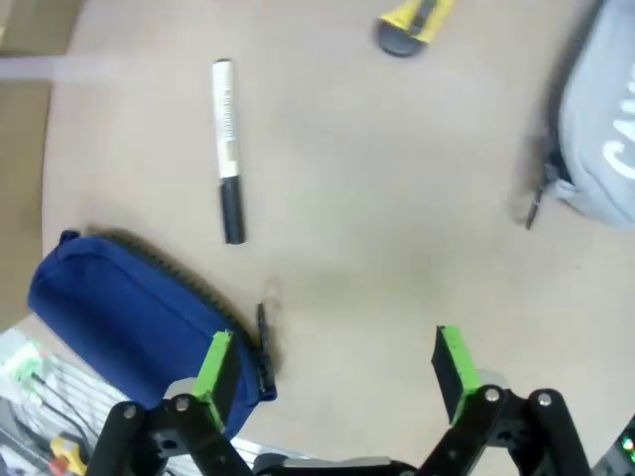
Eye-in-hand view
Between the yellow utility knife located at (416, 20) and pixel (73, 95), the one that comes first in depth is the yellow utility knife located at (416, 20).
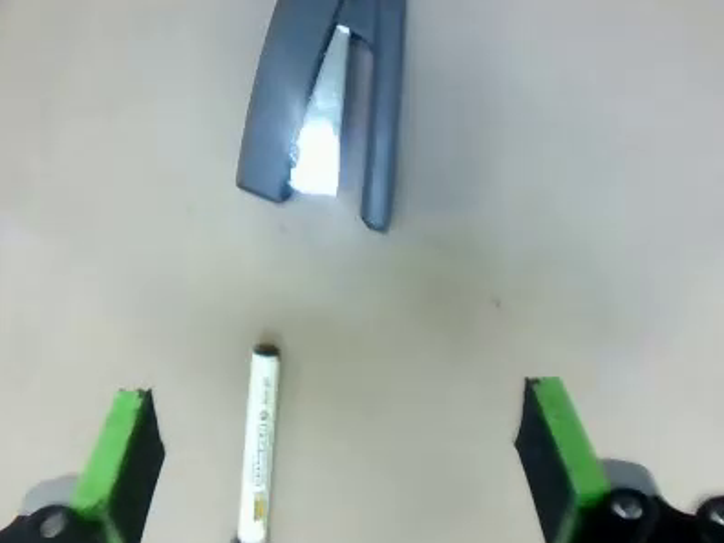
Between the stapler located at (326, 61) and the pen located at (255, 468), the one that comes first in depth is the stapler.
